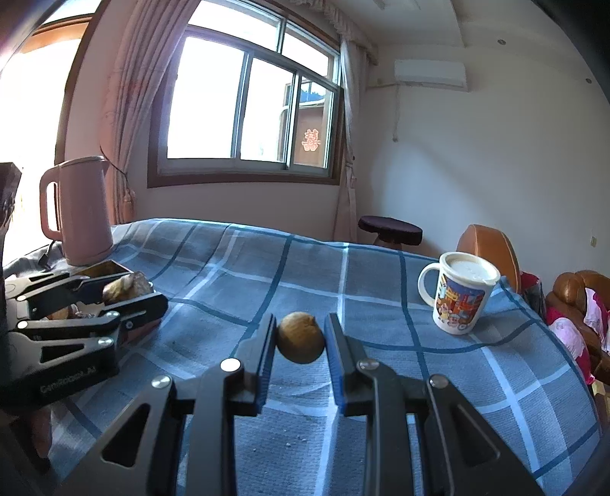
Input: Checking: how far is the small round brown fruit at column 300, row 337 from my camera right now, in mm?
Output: 107
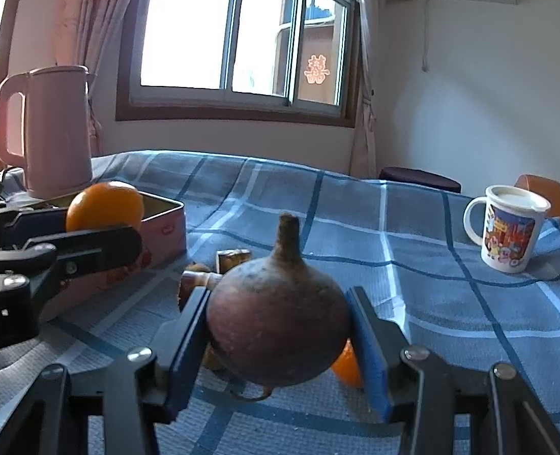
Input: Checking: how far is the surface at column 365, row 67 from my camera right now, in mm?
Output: 2167
